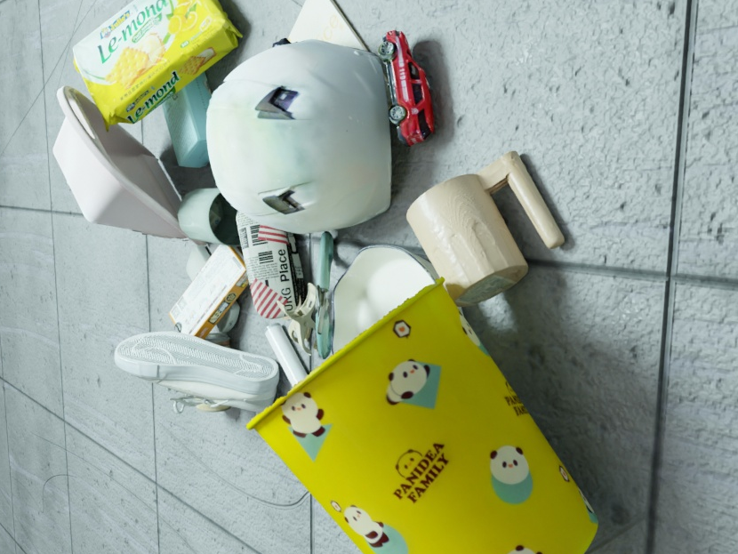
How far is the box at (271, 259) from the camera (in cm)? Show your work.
Endpoints: (242, 213), (266, 318)
Actual size ≈ 14.3 cm
Size in pixels = √((266 - 242)² + (318 - 213)²) = 108 px
Focal length ≈ 820 px
Distance = focal length · actual size / size in pixels = 820 · 14.3 / 108 = 108.6 cm
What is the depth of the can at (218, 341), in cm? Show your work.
Endpoints: (222, 331), (212, 411)
Actual size ≈ 12.6 cm
Size in pixels = √((222 - 212)² + (411 - 331)²) = 81 px
Distance = focal length · actual size / size in pixels = 820 · 12.6 / 81 = 127.6 cm
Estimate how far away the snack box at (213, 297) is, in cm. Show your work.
Endpoints: (237, 252), (178, 332)
Actual size ≈ 14.9 cm
Size in pixels = √((237 - 178)² + (332 - 252)²) = 99 px
Distance = focal length · actual size / size in pixels = 820 · 14.9 / 99 = 123.4 cm
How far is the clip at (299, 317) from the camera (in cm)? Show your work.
Endpoints: (312, 283), (298, 350)
Actual size ≈ 8.9 cm
Size in pixels = √((312 - 298)² + (350 - 283)²) = 68 px
Distance = focal length · actual size / size in pixels = 820 · 8.9 / 68 = 107.3 cm
